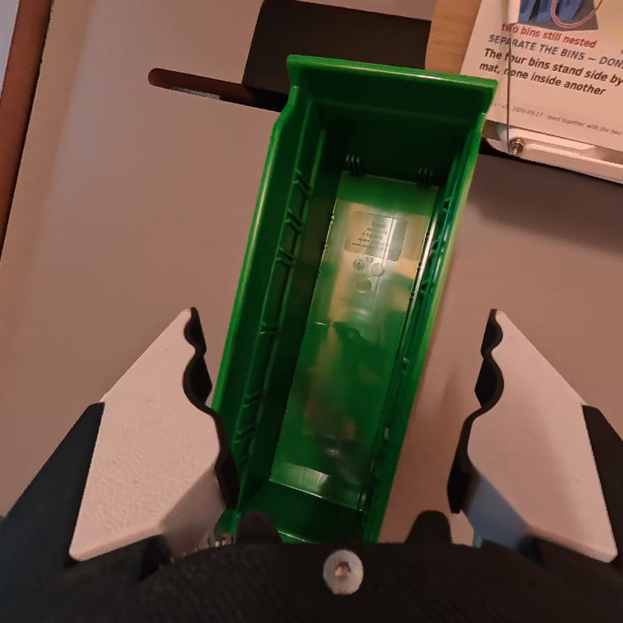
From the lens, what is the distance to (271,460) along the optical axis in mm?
265

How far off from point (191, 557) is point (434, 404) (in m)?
0.329

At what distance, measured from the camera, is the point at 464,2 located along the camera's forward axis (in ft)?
0.663

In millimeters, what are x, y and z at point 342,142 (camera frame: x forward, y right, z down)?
(238, 23, -112)

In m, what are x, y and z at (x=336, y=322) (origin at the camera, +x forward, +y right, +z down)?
(0.264, 0.021, 0.010)

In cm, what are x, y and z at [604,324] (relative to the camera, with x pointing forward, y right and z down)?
(29.9, 28.0, 1.4)

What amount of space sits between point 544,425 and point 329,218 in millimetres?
221

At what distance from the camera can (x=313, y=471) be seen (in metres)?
0.262

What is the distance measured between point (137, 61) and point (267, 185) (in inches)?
15.23

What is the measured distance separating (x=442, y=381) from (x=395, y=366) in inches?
4.66

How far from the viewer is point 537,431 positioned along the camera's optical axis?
0.229 ft

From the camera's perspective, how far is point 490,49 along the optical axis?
209mm

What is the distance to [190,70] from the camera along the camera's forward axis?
42.8 centimetres

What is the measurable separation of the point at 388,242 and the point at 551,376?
7.33 inches

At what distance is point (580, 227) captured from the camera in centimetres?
30.9

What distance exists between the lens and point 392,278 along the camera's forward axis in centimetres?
25.5

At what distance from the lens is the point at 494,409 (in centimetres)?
7.6

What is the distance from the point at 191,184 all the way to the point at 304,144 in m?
0.255
